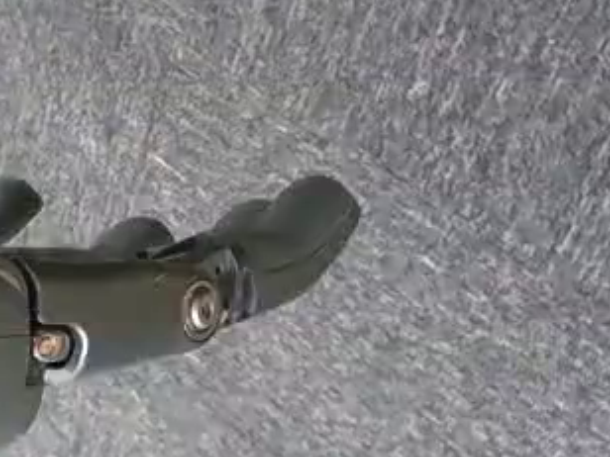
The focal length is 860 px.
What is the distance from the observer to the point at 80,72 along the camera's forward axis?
0.890m

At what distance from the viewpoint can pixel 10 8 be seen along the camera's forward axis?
3.058 feet

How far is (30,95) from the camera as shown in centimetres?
95.4

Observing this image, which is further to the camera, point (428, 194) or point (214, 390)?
point (214, 390)

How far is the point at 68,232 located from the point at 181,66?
28.5cm

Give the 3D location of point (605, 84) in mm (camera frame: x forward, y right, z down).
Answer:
(595, 188, -95)

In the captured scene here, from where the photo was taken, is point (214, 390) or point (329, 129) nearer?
point (329, 129)

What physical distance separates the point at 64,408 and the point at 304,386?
0.404 metres

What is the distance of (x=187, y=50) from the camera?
0.793 metres

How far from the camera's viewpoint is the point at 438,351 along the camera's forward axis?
2.397ft

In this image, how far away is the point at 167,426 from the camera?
0.966m

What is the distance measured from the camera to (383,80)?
685 mm

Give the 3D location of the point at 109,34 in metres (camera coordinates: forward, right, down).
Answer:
(0.850, -0.199, -0.199)

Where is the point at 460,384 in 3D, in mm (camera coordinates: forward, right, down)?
(727, 116, 120)

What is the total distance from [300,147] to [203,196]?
133 millimetres

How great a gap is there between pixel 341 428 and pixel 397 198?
0.761 ft

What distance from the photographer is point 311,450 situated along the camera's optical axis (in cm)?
84.5

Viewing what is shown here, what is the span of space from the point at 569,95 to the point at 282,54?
236 millimetres

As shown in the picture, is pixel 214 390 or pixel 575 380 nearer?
pixel 575 380

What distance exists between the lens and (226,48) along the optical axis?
766 millimetres

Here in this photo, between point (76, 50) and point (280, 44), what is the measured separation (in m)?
0.274
